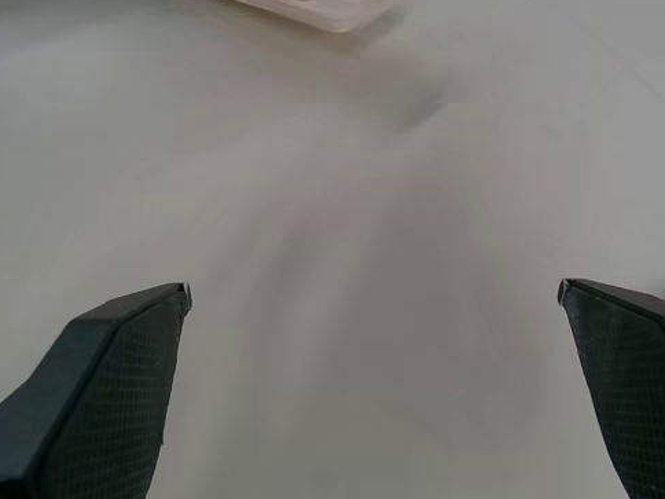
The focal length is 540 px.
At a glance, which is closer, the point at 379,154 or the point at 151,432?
the point at 151,432

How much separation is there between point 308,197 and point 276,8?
0.488 feet

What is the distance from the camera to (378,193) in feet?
0.749

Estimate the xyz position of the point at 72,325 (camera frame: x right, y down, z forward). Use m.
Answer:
(-0.035, 0.010, 0.075)

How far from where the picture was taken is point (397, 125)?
26.0cm

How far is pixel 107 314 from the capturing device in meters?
0.079

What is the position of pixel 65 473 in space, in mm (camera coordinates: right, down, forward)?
(-29, 24, 59)

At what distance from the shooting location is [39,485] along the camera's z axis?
0.056 meters

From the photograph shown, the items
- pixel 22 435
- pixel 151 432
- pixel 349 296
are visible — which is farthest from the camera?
pixel 349 296

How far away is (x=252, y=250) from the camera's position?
205 millimetres

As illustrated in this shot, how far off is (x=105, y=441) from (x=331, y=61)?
25.8 centimetres

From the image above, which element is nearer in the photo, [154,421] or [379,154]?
[154,421]

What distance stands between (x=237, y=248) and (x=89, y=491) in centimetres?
14.5

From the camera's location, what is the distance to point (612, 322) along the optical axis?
3.28 inches

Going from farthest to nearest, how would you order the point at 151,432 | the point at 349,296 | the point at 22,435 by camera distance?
the point at 349,296 > the point at 151,432 > the point at 22,435

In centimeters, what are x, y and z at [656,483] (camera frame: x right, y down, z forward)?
(4.3, 3.1, 7.0)

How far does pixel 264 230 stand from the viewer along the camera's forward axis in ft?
0.696

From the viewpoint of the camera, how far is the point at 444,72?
11.53 inches

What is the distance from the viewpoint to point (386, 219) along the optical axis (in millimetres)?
219

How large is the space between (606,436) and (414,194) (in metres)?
0.154

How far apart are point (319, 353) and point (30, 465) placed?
0.415ft

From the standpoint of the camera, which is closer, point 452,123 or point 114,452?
point 114,452

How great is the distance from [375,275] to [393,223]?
0.028 metres
